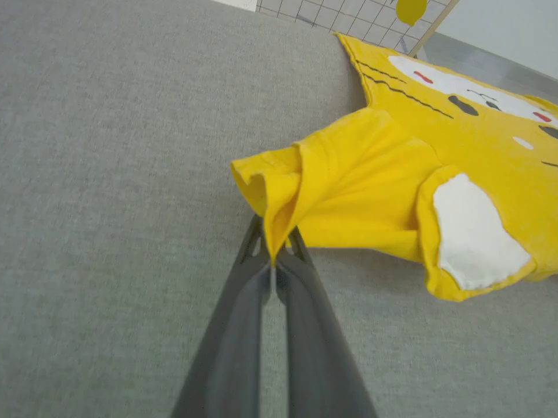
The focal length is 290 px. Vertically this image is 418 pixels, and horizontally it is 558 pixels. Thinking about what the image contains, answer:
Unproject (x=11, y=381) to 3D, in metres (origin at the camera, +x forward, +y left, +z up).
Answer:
(0.120, 0.123, -0.080)

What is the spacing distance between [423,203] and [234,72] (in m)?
0.175

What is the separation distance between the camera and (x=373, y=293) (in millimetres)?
187

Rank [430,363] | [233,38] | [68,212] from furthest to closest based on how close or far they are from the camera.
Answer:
1. [233,38]
2. [430,363]
3. [68,212]

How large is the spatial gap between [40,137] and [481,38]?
127.0cm

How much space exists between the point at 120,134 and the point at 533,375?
328 millimetres

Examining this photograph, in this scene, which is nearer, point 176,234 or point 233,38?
point 176,234

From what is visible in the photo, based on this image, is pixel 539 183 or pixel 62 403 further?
pixel 539 183

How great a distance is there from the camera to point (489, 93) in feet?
1.064

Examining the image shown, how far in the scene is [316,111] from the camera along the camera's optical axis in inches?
9.25

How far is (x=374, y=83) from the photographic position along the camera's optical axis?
0.243 meters

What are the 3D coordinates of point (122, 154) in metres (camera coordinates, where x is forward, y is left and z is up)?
(0.174, 0.100, 0.035)

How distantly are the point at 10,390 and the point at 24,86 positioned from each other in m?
0.183

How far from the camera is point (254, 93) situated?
0.225m

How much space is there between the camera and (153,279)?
152 millimetres

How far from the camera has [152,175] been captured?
6.84 inches

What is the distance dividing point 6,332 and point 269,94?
0.729ft

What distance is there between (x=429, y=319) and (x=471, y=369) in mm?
41

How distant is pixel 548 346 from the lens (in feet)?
0.703

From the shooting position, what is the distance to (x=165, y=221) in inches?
6.51

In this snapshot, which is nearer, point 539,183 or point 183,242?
point 183,242

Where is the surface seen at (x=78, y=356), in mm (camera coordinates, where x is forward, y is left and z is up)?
(131, 97, -71)

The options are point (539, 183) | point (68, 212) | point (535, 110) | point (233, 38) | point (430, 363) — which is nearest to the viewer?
point (68, 212)
